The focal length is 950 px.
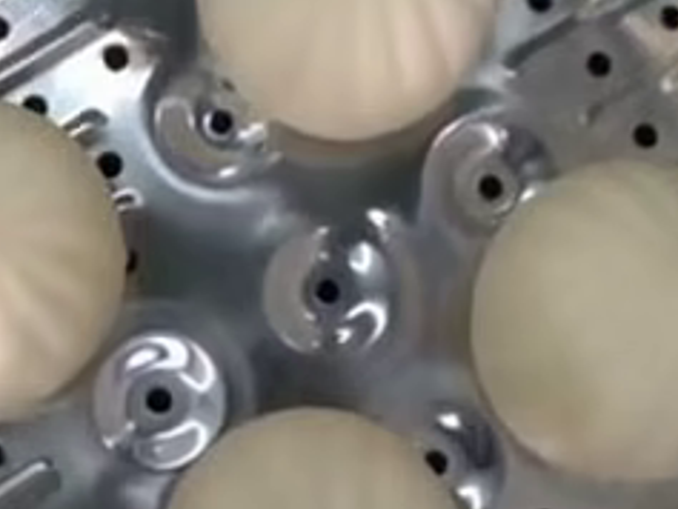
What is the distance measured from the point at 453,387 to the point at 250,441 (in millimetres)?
54

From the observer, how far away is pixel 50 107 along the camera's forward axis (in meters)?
0.24

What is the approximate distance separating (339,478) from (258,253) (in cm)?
6.1

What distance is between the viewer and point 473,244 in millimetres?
249

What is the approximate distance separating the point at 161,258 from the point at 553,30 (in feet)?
0.39

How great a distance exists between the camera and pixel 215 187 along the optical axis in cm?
24.6

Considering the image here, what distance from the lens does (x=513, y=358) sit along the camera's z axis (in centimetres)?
22.2

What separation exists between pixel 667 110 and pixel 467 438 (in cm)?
10.3

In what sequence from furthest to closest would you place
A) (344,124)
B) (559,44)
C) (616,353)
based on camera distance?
1. (559,44)
2. (344,124)
3. (616,353)

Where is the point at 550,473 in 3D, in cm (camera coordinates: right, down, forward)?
(5.4, 5.6, 24.2)

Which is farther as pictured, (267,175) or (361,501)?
(267,175)

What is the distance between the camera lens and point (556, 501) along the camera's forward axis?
9.48 inches

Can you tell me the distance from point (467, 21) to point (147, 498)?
0.454 ft

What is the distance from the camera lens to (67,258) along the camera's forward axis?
206mm

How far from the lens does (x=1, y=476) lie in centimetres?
22.7

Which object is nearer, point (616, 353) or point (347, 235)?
point (616, 353)

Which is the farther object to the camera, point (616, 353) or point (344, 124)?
point (344, 124)

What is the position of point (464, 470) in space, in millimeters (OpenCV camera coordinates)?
(32, 55, 240)

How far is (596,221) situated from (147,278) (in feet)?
0.36

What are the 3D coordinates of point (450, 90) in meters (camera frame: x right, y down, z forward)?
(0.027, -0.040, 0.241)

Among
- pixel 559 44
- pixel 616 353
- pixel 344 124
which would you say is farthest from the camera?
pixel 559 44

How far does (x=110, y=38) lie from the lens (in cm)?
25.0

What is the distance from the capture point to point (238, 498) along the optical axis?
0.22m
